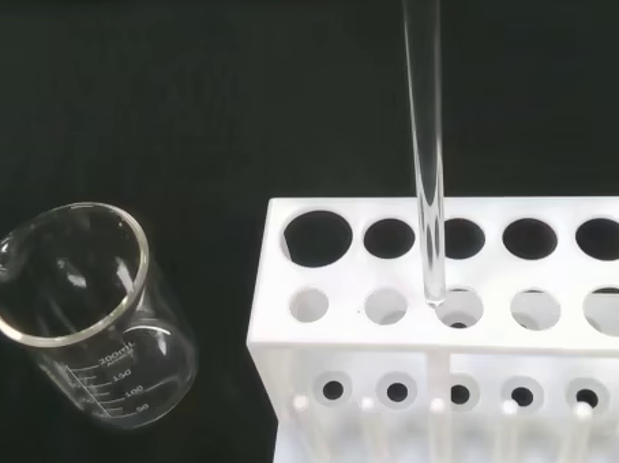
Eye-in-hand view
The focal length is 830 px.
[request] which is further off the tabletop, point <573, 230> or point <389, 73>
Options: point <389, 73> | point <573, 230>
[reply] point <573, 230>
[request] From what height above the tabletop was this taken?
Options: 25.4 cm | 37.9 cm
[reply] 37.9 cm
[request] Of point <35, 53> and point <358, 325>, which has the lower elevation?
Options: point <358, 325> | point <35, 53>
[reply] point <35, 53>
